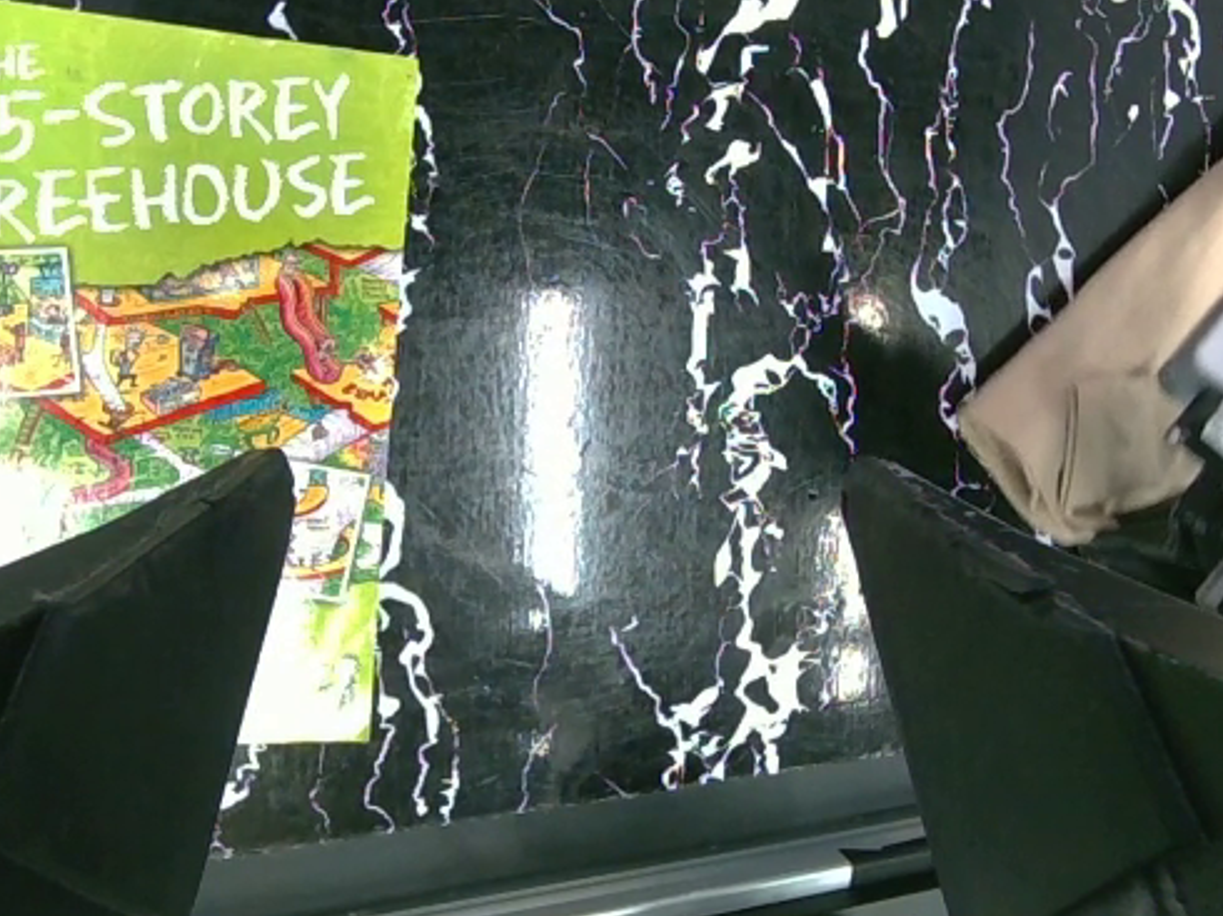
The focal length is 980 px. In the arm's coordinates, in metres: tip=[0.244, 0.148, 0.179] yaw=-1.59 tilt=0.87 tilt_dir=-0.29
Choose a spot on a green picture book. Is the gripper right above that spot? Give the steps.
Green picture book: pixel (143, 218)
Where the gripper would land: (412, 400)
Offset right in the picture ≈ -0.075 m
Offset up in the picture ≈ 0.052 m
Picture right, in the arm's axes = (cos(yaw), sin(yaw)) = (cos(-1.59), sin(-1.59)) = (-0.019, -1.000)
Picture up, in the arm's axes = (-sin(yaw), cos(yaw)) = (1.000, -0.019)
Move = offset right × picture right + offset up × picture up = -0.075 × (-0.019, -1.000) + 0.052 × (1.000, -0.019) = (0.053, 0.074) m
Goal = tip + move = (0.244, 0.148) + (0.053, 0.074) = (0.297, 0.222) m
Distance to move = √(0.053² + 0.074²) = 0.091 m
Lined up (within 0.02 m)? 0.091 ≥ 0.02, so no
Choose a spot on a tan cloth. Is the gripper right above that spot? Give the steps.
Tan cloth: pixel (1069, 423)
Where the gripper would land: (412, 400)
Offset right in the picture ≈ 0.241 m
Offset up in the picture ≈ -0.009 m
Picture right, in the arm's axes = (cos(yaw), sin(yaw)) = (cos(-1.59), sin(-1.59)) = (-0.019, -1.000)
Picture up, in the arm's axes = (-sin(yaw), cos(yaw)) = (1.000, -0.019)
Move = offset right × picture right + offset up × picture up = 0.241 × (-0.019, -1.000) + (-0.009) × (1.000, -0.019) = (-0.014, -0.241) m
Goal = tip + move = (0.244, 0.148) + (-0.014, -0.241) = (0.230, -0.093) m
Distance to move = √((-0.014)² + (-0.241)²) = 0.241 m
Lined up (within 0.02 m)? 0.241 ≥ 0.02, so no
